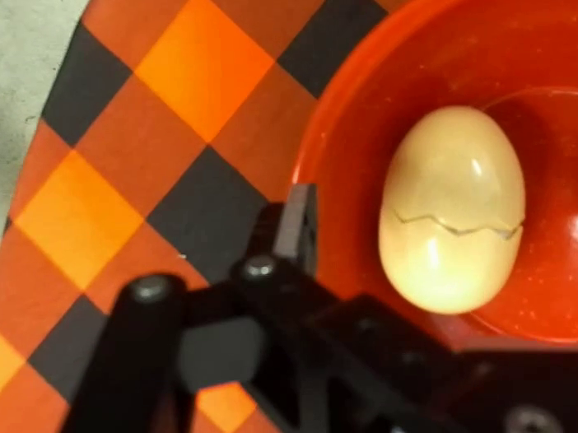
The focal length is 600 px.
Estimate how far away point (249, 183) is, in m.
0.22
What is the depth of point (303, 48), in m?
0.22
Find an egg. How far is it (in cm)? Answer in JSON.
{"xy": [454, 193], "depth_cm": 16.9}
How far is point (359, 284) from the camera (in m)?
0.19
